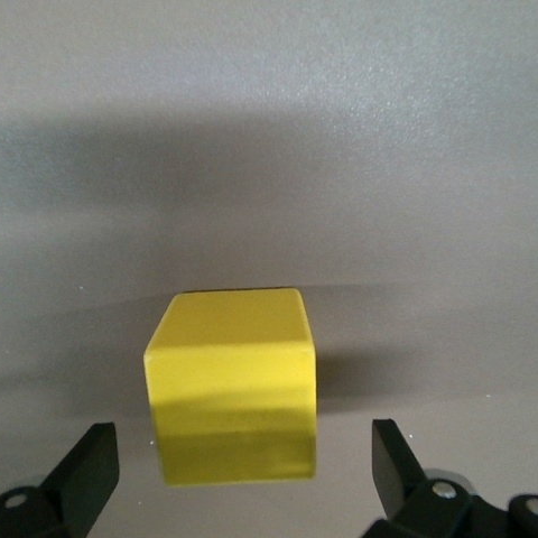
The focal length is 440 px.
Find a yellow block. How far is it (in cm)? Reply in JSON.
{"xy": [230, 358], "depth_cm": 11.7}
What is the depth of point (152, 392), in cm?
12.0
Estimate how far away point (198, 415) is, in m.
0.121
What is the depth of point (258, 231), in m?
0.158
